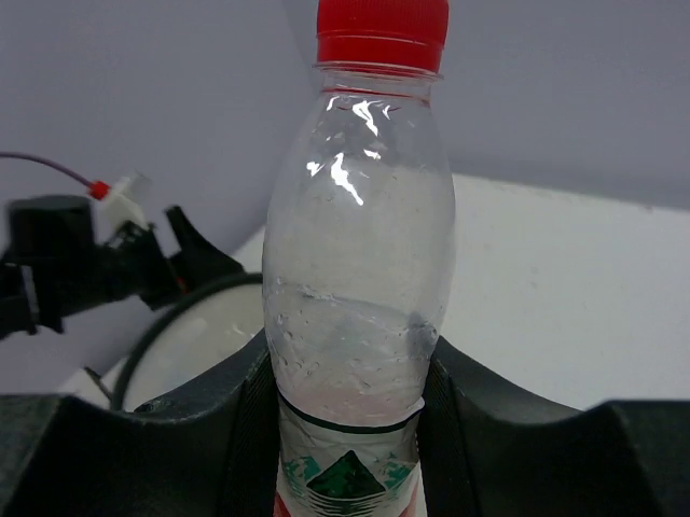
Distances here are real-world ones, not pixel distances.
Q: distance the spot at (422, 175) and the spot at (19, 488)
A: approximately 8.3 centimetres
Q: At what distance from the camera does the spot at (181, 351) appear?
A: approximately 40.8 centimetres
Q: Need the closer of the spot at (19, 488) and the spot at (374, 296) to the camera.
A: the spot at (19, 488)
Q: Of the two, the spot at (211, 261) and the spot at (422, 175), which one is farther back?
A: the spot at (211, 261)
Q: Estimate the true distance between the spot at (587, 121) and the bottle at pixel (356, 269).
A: approximately 68.0 centimetres
